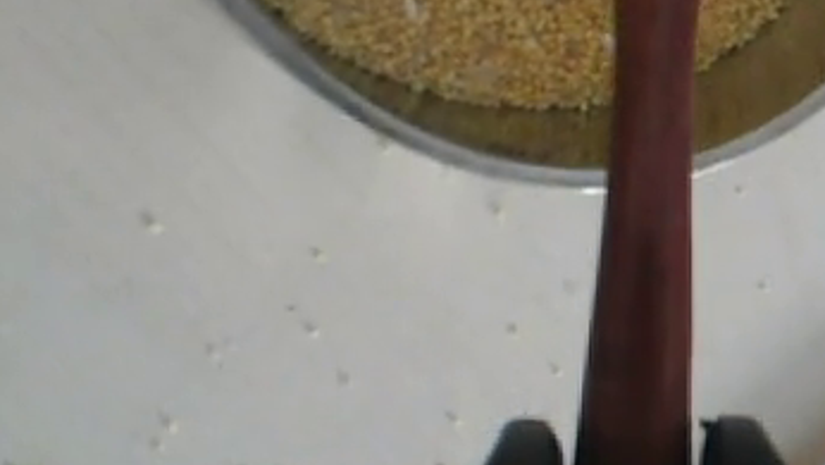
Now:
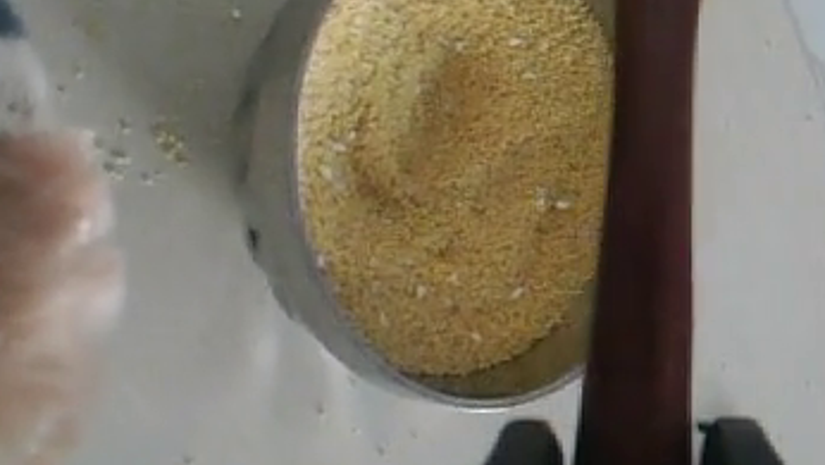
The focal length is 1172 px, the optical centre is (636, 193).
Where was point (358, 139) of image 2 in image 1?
out of view
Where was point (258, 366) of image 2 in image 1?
[264, 73]
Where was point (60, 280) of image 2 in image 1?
out of view
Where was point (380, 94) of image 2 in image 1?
out of view
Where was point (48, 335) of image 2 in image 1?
out of view
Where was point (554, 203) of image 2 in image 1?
out of view
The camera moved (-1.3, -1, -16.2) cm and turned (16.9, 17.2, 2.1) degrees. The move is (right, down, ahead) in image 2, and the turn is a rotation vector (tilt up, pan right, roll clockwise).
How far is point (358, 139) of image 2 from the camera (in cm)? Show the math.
In image 1: out of view, so can't triangulate
Depth ≈ 31.7 cm
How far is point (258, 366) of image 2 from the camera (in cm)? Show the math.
In image 1: (264, 73)
Lens distortion: small
Corrected for the turn = (264, 73) rotated by (-16.9, -17.2, -2.1) degrees = (-190, 457)
Parallax in x = -190 - 258 = -448 px
Pixels from centre = -190 - 636 = -826 px
Depth = (focal length × move right - pixels from centre × move ahead) / parallax = (1172 × (-1.3) - (-826) × (-16.2)) / (-448) = (-1523.6 - 13381.2) / (-448) = -14904.8 / (-448) = 33.3 cm
